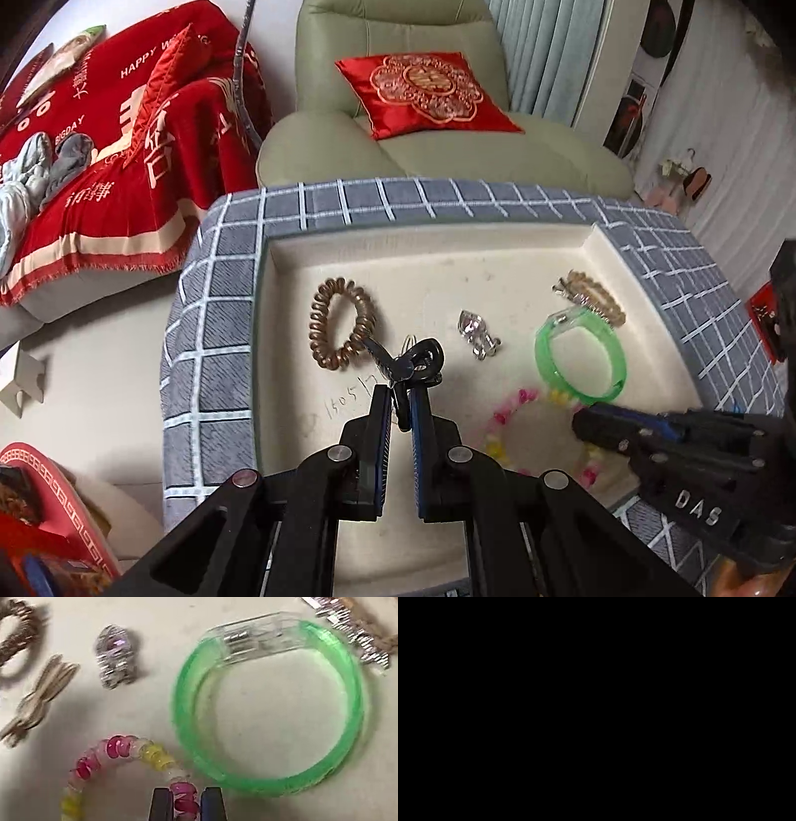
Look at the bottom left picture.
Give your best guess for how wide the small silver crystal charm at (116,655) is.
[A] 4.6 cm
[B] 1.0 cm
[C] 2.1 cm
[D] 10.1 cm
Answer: C
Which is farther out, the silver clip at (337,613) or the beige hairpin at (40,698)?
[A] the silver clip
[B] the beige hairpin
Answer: B
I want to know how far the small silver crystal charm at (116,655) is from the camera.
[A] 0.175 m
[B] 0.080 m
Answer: A
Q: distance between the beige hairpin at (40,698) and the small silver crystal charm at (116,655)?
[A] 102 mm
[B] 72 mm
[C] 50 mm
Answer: C
